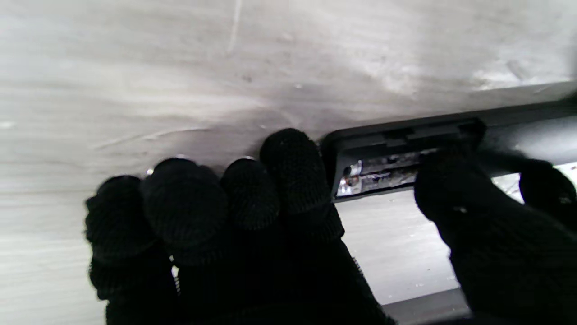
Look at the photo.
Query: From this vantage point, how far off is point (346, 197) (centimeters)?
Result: 9.5 centimeters
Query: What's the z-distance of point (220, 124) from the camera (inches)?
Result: 2.9 inches
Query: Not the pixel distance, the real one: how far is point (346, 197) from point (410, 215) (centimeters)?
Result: 9.1 centimeters
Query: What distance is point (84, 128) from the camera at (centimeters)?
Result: 6.5 centimeters
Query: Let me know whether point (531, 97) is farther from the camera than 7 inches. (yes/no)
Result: no
